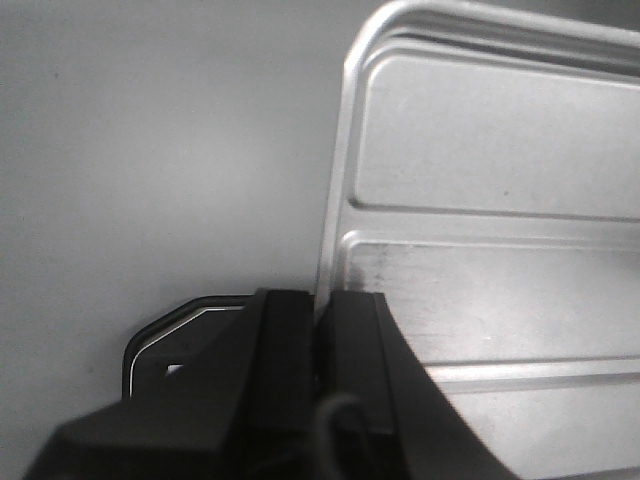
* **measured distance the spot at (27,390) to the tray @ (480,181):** 42.1 inches
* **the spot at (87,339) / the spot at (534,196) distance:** 39.4 inches
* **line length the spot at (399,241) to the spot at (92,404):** 45.5 inches
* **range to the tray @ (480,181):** 5.7 inches
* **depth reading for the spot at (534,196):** 6.0 inches
